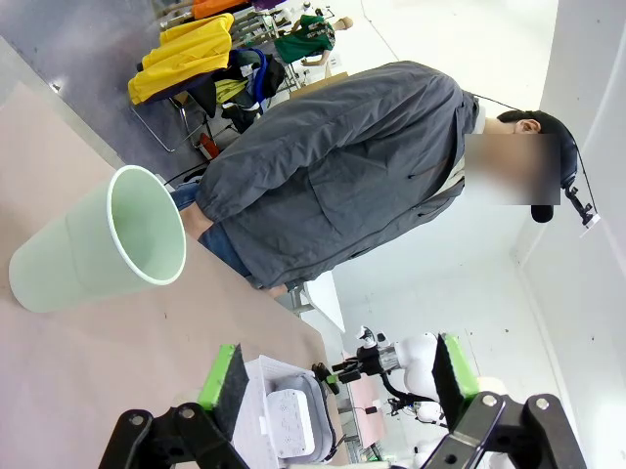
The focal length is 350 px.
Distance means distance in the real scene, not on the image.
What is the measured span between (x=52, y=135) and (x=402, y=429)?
3411mm

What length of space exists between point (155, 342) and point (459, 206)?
3.033 metres

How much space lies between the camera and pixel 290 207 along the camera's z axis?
28.16 inches

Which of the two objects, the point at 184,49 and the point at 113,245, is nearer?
the point at 113,245

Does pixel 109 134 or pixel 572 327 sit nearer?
pixel 109 134

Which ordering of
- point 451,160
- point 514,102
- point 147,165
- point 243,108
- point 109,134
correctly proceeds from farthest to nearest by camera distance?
point 514,102 > point 243,108 > point 147,165 > point 109,134 > point 451,160

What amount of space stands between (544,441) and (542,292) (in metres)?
3.500

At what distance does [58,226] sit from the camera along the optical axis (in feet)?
0.666

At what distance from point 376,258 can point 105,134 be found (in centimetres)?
270.7

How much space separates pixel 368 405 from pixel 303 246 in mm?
1930

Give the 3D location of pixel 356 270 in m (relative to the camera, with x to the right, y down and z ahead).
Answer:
(0.379, 0.195, 3.670)

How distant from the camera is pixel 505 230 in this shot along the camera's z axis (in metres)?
3.199

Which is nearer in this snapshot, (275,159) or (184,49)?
(275,159)

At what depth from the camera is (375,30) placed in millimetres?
3341

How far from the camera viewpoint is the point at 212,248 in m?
0.751

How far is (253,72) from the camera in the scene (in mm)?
2220

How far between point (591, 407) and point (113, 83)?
417.5cm

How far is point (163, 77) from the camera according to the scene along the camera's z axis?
5.369ft

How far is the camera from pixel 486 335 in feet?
10.352

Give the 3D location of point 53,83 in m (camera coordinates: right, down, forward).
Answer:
(-1.224, -0.771, 1.154)

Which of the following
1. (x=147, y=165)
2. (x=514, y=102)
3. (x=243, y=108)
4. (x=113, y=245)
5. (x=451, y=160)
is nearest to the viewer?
(x=113, y=245)

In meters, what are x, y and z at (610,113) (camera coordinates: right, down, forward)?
(1.565, -0.743, 1.332)

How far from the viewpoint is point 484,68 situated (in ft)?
10.253
